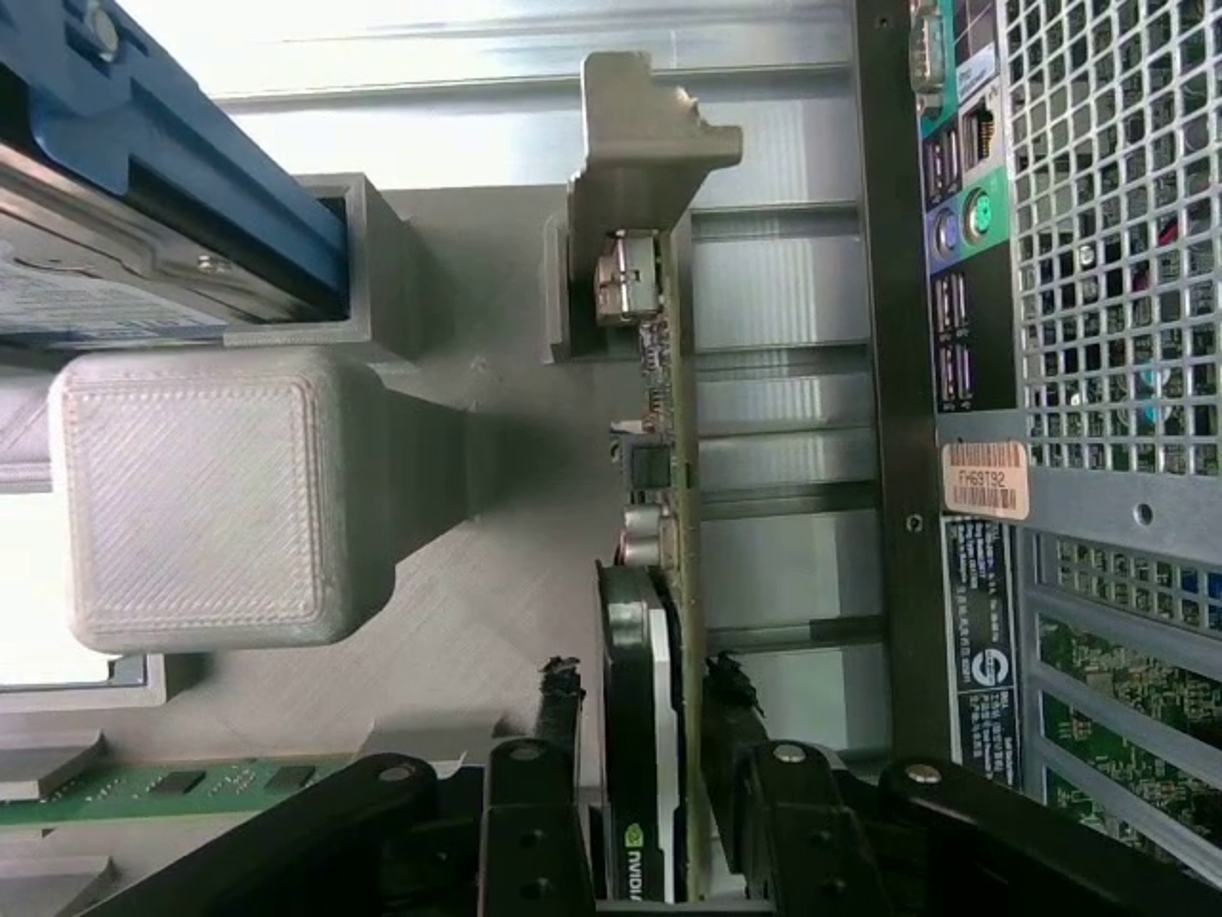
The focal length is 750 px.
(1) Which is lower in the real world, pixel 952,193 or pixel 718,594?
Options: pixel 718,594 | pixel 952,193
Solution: pixel 718,594
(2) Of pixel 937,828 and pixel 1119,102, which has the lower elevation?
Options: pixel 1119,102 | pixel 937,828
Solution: pixel 1119,102
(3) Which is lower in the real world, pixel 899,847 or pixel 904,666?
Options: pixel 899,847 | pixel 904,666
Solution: pixel 904,666
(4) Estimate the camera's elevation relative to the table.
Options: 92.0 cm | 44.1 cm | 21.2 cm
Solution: 21.2 cm
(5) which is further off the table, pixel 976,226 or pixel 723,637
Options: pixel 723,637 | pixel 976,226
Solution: pixel 976,226
